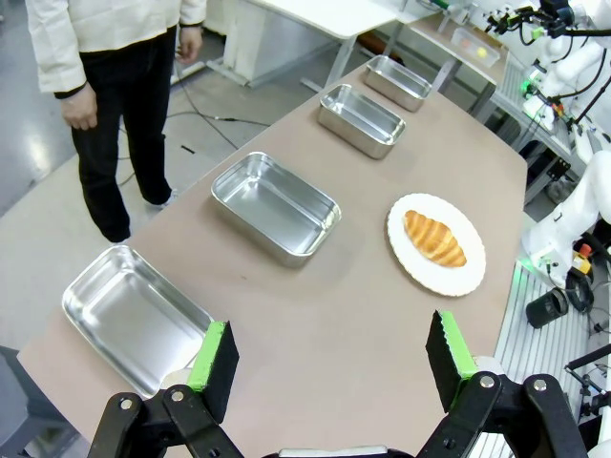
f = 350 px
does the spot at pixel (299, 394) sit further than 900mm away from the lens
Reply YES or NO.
NO

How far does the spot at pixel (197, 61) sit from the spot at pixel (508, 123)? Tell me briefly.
About 2553mm.

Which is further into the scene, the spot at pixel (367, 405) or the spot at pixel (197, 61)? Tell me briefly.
The spot at pixel (197, 61), by depth.

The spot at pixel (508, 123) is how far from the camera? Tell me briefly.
Around 2518mm.

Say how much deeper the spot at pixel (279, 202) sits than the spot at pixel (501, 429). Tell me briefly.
495mm, approximately.

